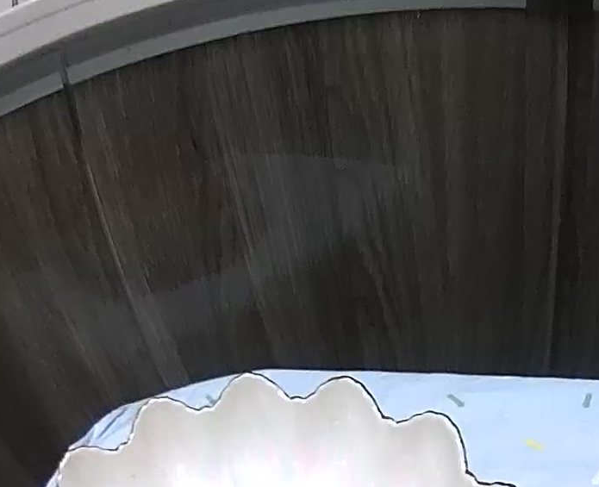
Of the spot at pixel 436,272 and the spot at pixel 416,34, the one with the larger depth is the spot at pixel 436,272.
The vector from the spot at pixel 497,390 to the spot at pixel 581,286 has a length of 25.2 cm.
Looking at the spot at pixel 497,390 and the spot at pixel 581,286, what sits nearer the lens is the spot at pixel 497,390.
